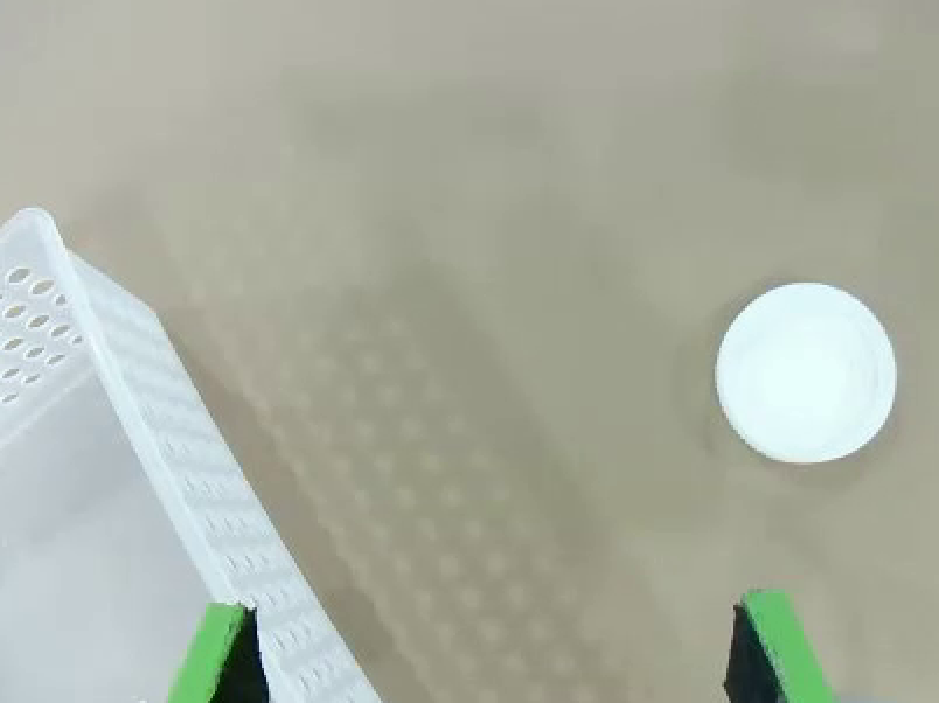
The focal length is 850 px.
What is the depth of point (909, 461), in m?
0.24
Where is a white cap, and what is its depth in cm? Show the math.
Pixel: (809, 374)
Edge pixels: (805, 283), (805, 461)
Span in pixels = 461 - 283 = 178 px
Real span: about 5.4 cm
Distance = focal length * real span / span in pixels = 850 * 5.4 / 178 = 25.8 cm
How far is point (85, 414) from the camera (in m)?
0.27
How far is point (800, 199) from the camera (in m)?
0.26
